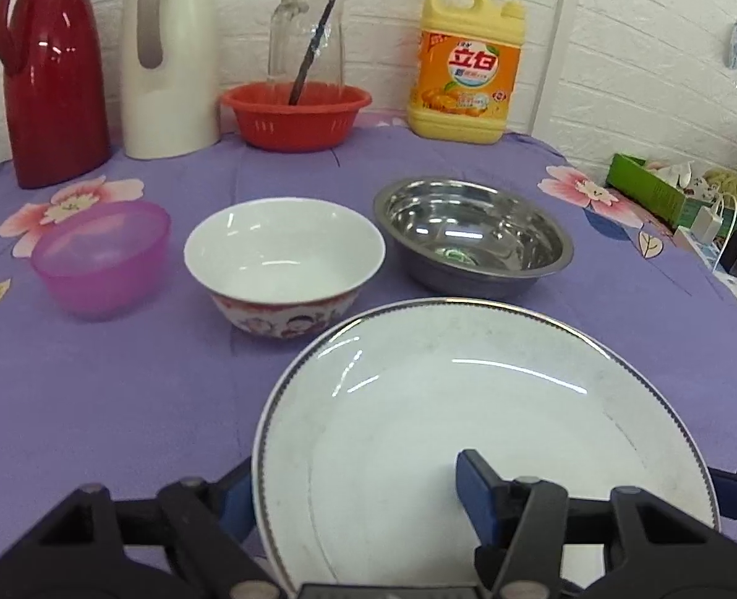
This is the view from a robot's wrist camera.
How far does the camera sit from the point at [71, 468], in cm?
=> 17.7cm.
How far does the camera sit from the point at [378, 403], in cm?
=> 17.3cm.
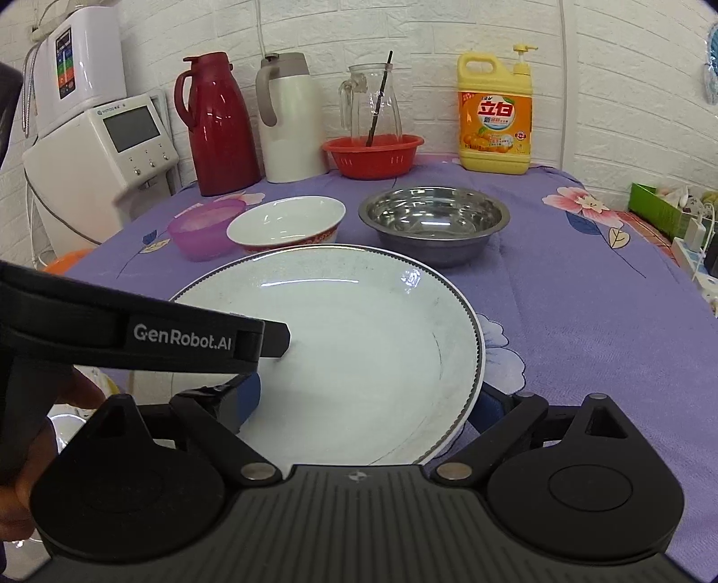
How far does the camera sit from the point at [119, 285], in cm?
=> 32.8cm.
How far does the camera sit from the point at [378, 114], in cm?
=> 52.5cm.
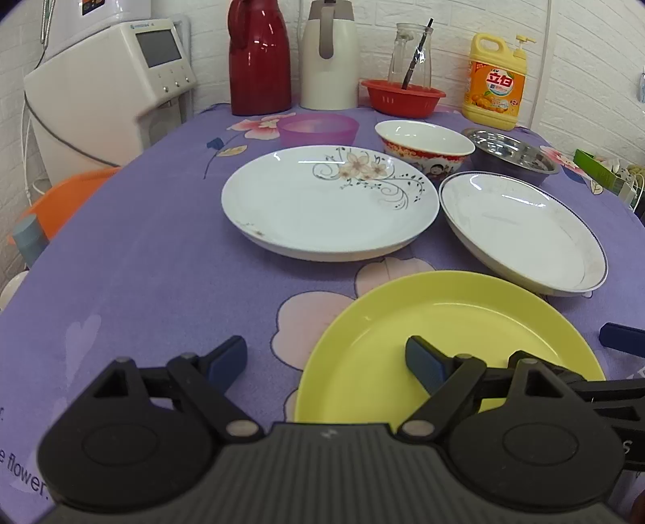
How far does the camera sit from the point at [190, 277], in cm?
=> 19.7cm.
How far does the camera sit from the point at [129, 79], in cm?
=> 40.8cm.
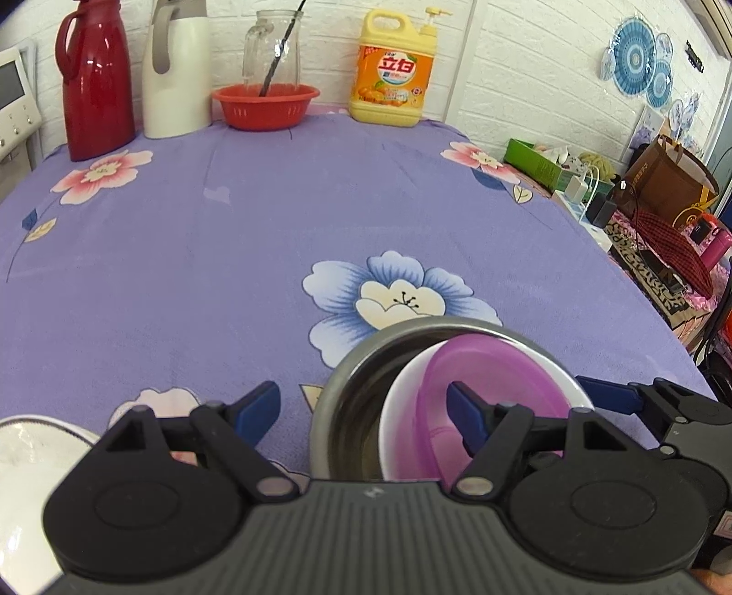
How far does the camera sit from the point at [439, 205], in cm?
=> 36.4cm.
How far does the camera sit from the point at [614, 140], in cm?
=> 91.2cm.
